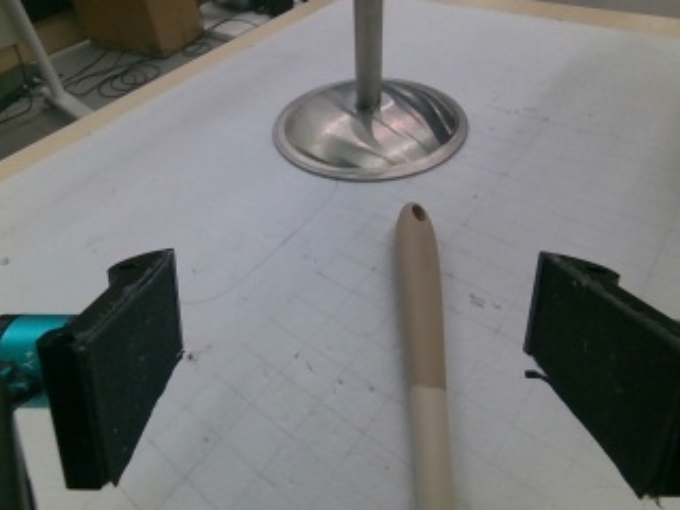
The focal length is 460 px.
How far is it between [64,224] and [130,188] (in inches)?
2.02

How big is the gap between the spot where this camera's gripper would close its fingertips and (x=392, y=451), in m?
0.11

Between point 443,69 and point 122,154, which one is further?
point 443,69

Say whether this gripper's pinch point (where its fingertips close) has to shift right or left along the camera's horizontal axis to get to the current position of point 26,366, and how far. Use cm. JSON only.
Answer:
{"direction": "left", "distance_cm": 5.1}

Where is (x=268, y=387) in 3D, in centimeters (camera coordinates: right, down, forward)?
(-3.3, 6.1, 21.0)

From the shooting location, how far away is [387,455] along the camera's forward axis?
0.615 ft

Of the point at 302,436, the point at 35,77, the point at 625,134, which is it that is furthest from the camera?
the point at 35,77

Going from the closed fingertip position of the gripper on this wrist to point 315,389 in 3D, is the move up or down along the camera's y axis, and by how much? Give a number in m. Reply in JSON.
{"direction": "down", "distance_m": 0.055}

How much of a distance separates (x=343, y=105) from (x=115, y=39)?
7.122 feet

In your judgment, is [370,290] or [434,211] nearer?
[370,290]

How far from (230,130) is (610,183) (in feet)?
0.90

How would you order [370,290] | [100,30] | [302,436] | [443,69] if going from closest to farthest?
1. [302,436]
2. [370,290]
3. [443,69]
4. [100,30]

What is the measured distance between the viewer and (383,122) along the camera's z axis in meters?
0.36

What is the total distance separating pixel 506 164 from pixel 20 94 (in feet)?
7.00

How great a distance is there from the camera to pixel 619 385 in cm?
7.7

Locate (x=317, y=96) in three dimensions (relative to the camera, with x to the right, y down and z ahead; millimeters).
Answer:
(-19, -135, 391)

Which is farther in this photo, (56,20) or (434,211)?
(56,20)

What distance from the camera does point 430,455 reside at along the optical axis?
0.18 meters

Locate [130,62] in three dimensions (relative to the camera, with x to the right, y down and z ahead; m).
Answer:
(-0.947, -0.872, 2.006)

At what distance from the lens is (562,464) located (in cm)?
18.4

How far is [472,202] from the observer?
0.970ft

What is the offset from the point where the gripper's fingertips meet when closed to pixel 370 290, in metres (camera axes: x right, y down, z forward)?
(0.014, 0.013, 0.136)

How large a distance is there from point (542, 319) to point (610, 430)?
0.03 m

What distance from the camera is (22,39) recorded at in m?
1.51

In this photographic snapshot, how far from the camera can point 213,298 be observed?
0.25 m

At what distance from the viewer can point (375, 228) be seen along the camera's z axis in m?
0.28

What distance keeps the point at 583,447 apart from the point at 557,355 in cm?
12.2
